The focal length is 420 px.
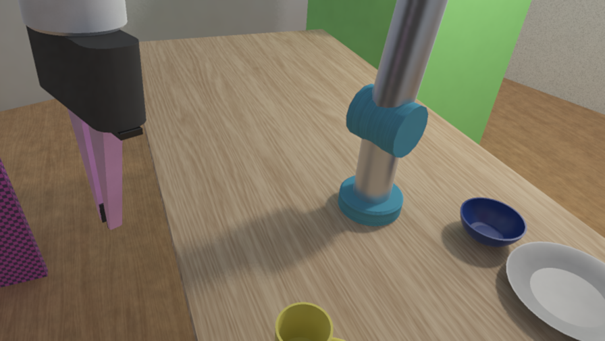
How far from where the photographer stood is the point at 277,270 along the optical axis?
2.186 ft

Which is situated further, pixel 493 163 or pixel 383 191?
pixel 493 163

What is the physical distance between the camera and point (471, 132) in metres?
1.996

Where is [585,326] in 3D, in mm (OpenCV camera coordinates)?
(412, 226, 615)

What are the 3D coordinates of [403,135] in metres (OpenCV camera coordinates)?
(0.157, -0.054, 0.659)

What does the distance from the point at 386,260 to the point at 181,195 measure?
394 millimetres

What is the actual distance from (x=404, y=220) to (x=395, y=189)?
61mm

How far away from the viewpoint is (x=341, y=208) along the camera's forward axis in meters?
0.784

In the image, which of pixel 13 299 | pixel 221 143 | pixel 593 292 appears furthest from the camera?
pixel 13 299

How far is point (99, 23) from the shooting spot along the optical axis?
11.49 inches

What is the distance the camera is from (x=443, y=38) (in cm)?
161.1

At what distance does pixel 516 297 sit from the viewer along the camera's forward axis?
655 millimetres

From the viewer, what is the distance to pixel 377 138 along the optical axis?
671 mm

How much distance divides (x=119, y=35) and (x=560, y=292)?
706 mm

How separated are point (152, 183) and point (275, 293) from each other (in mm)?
1711

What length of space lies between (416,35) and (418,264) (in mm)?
360

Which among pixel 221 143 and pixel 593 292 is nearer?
pixel 593 292

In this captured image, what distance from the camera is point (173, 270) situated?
1727 millimetres

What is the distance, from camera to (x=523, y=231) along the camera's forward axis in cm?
72.0

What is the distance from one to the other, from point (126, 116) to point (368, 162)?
18.80 inches

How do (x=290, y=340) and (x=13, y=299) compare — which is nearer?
(x=290, y=340)

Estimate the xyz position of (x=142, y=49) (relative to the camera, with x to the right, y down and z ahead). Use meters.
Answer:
(-0.518, -0.391, 1.374)

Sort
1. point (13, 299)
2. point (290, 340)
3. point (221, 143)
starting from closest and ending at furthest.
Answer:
1. point (290, 340)
2. point (221, 143)
3. point (13, 299)
